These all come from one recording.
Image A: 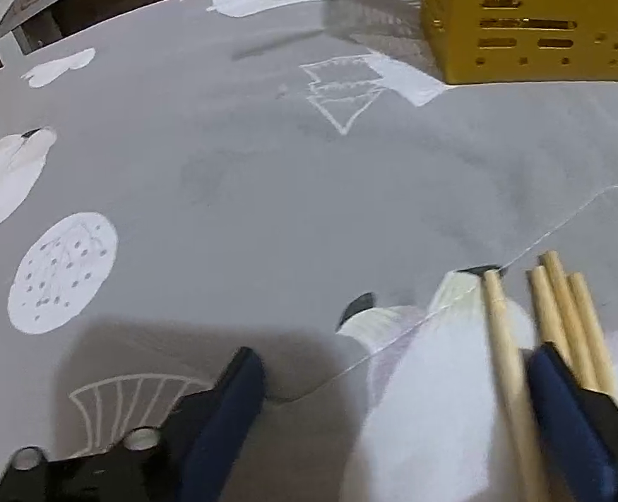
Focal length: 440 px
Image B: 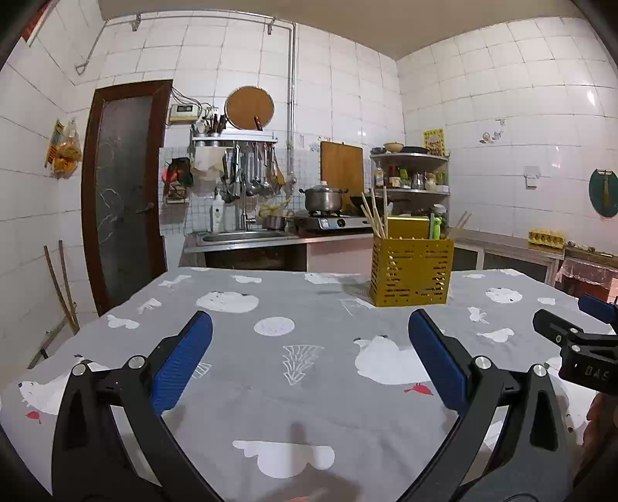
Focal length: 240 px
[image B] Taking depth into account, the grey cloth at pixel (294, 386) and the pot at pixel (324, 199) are 52.6 inches apart.
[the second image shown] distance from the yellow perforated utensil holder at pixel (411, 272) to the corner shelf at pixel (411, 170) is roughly 78.4 inches
